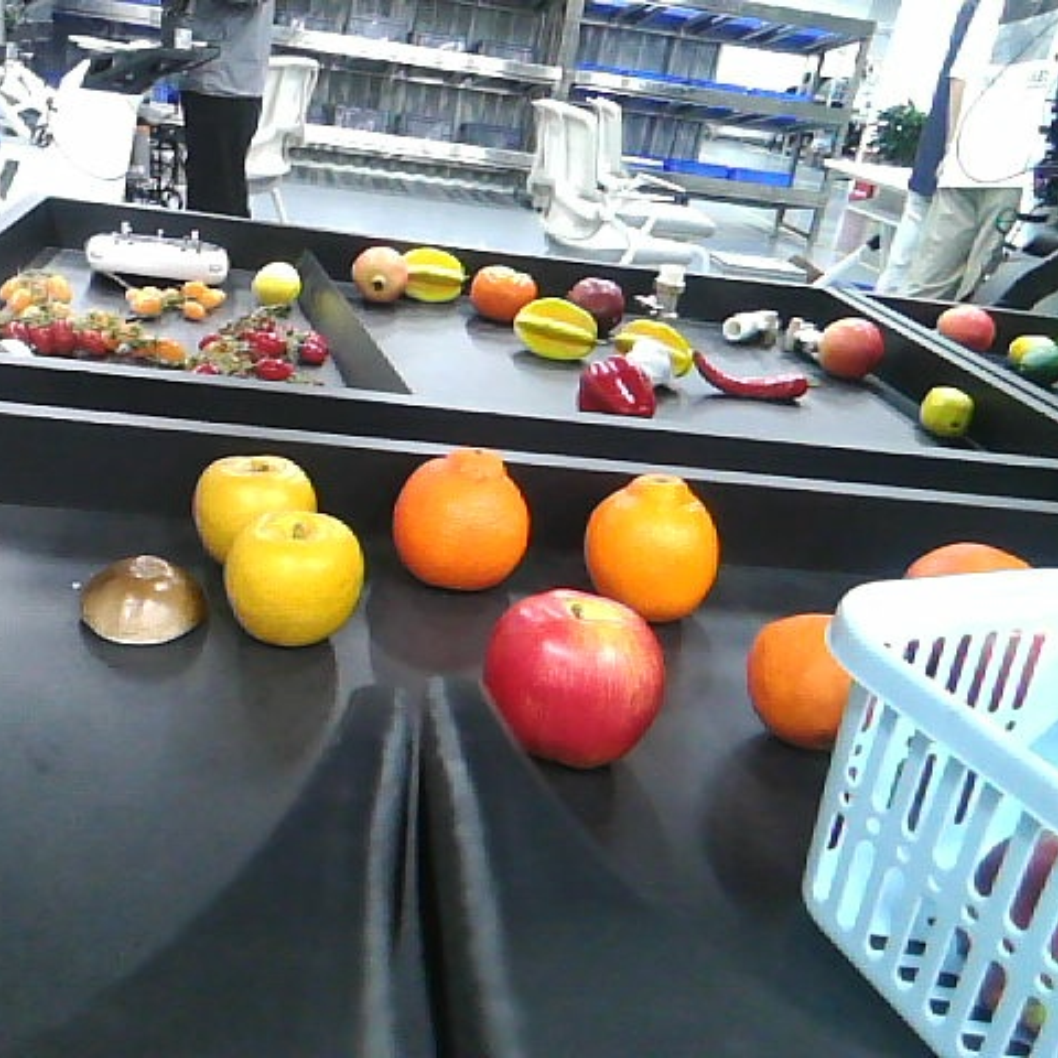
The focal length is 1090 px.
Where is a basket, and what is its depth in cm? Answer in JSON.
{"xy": [979, 860], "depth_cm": 42.5}
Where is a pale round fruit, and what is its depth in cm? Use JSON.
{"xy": [294, 571], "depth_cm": 67.7}
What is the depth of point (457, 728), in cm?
10.4
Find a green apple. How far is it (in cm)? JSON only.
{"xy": [944, 413], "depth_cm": 134.0}
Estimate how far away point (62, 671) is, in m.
0.646
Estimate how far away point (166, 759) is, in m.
0.586
